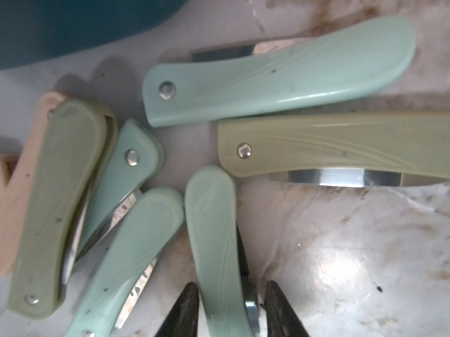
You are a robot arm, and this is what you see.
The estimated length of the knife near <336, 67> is 9.4 centimeters.
